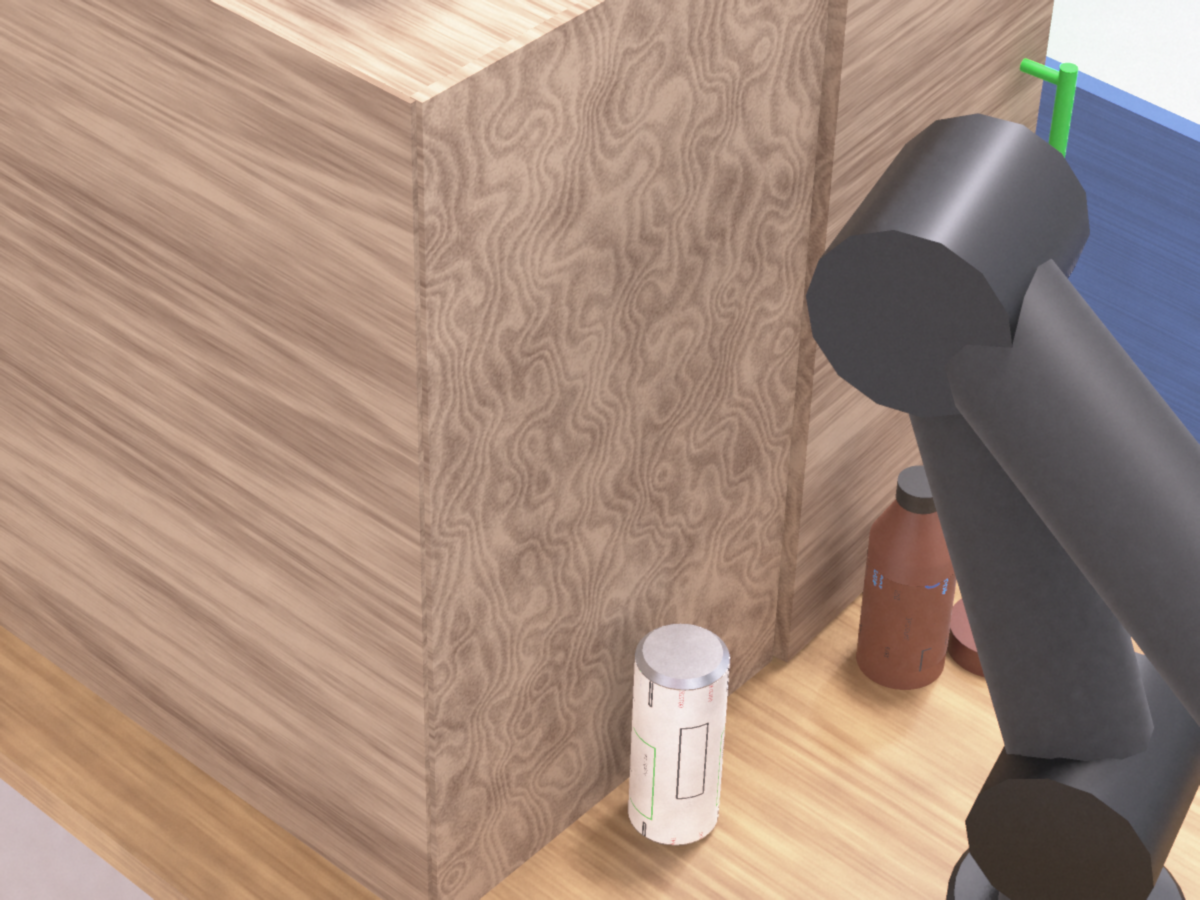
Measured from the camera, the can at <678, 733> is one hundred fifty-seven centimetres away.
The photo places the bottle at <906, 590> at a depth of one hundred sixty-eight centimetres.
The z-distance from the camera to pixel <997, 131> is one hundred thirty-four centimetres.
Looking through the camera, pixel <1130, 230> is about two hundred twelve centimetres away.
